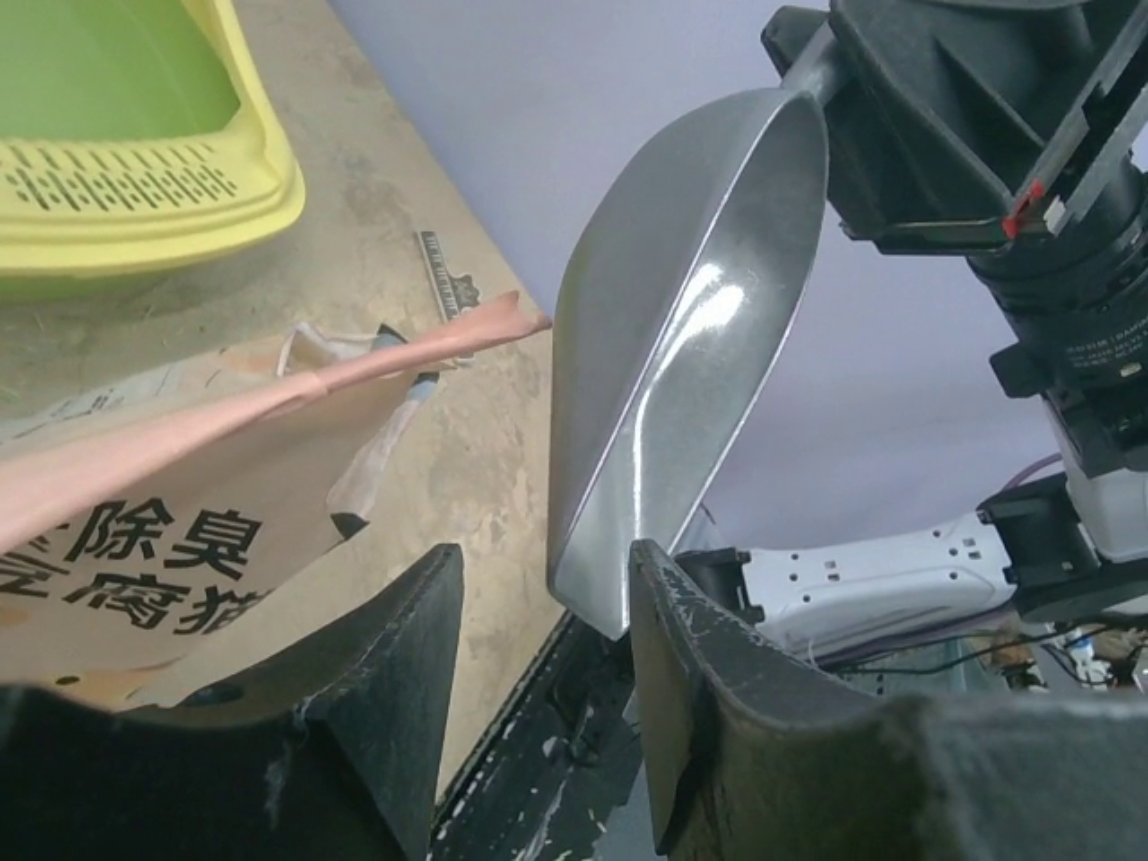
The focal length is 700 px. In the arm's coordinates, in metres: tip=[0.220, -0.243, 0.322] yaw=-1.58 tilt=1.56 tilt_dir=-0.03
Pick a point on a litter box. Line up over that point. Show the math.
Litter box: at (149, 162)
Spot straight below the gripper: (544, 553)
Gap right in the image ≈ -0.113 m
Gap up in the image ≈ 0.285 m
Image right, in the arm's axes = (cos(yaw), sin(yaw)) = (cos(-1.58), sin(-1.58)) = (-0.009, -1.000)
Image up, in the arm's axes = (-sin(yaw), cos(yaw)) = (1.000, -0.009)
Move = gap right × image right + gap up × image up = -0.113 × (-0.009, -1.000) + 0.285 × (1.000, -0.009) = (0.286, 0.110) m
Target = tip + move = (0.220, -0.243) + (0.286, 0.110) = (0.506, -0.133) m
Distance to move = √(0.286² + 0.110²) = 0.306 m
Lined up before moving (within 0.02 m)? 0.306 ≥ 0.02, so no
